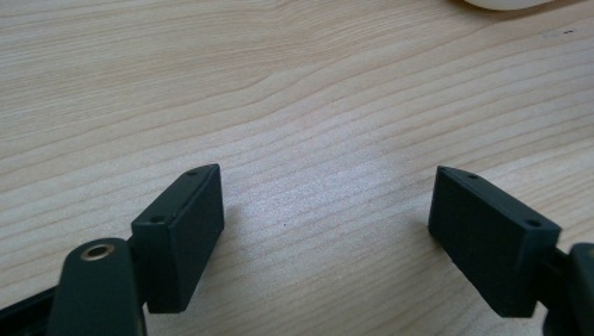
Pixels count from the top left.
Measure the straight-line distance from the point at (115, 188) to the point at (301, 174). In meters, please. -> ~0.070m
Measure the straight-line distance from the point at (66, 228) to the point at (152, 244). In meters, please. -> ~0.068m
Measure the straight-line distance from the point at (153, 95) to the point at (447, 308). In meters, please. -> ~0.140m
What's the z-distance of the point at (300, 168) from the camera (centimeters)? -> ~11.7cm
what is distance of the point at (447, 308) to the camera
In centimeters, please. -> ~9.4cm
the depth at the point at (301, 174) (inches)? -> ~4.6in
